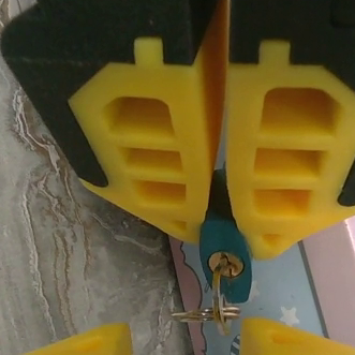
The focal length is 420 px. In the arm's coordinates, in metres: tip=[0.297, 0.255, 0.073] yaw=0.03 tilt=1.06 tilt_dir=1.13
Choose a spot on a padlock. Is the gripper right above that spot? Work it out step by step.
Padlock: at (221, 246)
Where the gripper would land: (74, 354)
Gap right in the image ≈ -0.001 m
Gap up in the image ≈ 0.018 m
Image right, in the arm's axes = (cos(yaw), sin(yaw)) = (cos(0.03), sin(0.03)) = (1.000, 0.030)
Image up, in the arm's axes = (-sin(yaw), cos(yaw)) = (-0.030, 1.000)
Move = gap right × image right + gap up × image up = -0.001 × (1.000, 0.030) + 0.018 × (-0.030, 1.000) = (-0.002, 0.018) m
Target = tip + move = (0.297, 0.255) + (-0.002, 0.018) = (0.295, 0.273) m
Length of the move = √((-0.002)² + 0.018²) = 0.018 m
Lined up (within 0.02 m)? 0.018 < 0.02, so yes
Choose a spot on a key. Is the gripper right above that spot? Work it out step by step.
Key: at (220, 269)
Where the gripper would land: (74, 354)
Gap right in the image ≈ 0.002 m
Gap up in the image ≈ 0.014 m
Image right, in the arm's axes = (cos(yaw), sin(yaw)) = (cos(0.03), sin(0.03)) = (1.000, 0.030)
Image up, in the arm's axes = (-sin(yaw), cos(yaw)) = (-0.030, 1.000)
Move = gap right × image right + gap up × image up = 0.002 × (1.000, 0.030) + 0.014 × (-0.030, 1.000) = (0.002, 0.014) m
Target = tip + move = (0.297, 0.255) + (0.002, 0.014) = (0.299, 0.269) m
Length of the move = √(0.002² + 0.014²) = 0.014 m
Lined up (within 0.02 m)? 0.014 < 0.02, so yes
